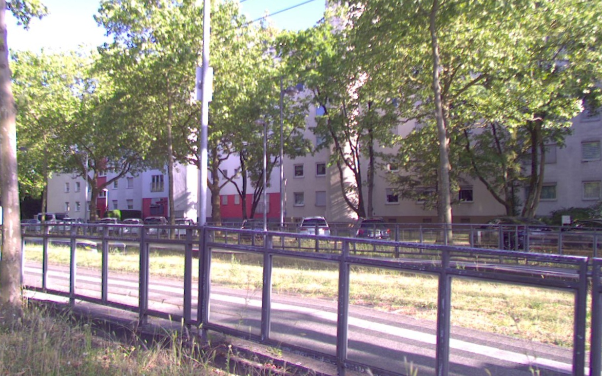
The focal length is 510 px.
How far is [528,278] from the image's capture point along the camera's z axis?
10.9 metres

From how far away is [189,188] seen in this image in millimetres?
52993

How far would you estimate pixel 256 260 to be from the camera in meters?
15.4

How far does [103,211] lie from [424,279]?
199ft

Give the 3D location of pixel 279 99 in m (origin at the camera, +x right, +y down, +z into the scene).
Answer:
(-1.40, -5.53, 32.98)

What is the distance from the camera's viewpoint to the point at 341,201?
43.8m

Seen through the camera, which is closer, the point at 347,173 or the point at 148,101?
the point at 148,101

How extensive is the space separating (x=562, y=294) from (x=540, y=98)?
53.7 ft

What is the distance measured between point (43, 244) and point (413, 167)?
3780 centimetres

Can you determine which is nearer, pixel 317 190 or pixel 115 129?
pixel 115 129

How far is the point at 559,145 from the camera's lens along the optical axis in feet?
105

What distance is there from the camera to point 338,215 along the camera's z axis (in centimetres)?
4388

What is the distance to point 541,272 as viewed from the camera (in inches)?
435

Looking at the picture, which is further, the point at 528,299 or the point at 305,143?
the point at 305,143

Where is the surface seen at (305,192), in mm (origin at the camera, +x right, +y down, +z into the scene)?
(286, 411, 50547)

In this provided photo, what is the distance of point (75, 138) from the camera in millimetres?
33928

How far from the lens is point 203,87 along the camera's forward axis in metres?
4.64

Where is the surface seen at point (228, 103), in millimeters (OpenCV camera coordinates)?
(-4034, -4477, 27857)

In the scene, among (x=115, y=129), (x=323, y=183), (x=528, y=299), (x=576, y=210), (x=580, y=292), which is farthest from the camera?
(x=323, y=183)

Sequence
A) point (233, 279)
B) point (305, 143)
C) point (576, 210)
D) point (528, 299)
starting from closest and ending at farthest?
point (528, 299) < point (233, 279) < point (576, 210) < point (305, 143)

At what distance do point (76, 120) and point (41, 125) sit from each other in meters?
2.83

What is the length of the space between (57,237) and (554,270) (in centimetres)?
1037

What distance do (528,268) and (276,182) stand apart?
41.3m
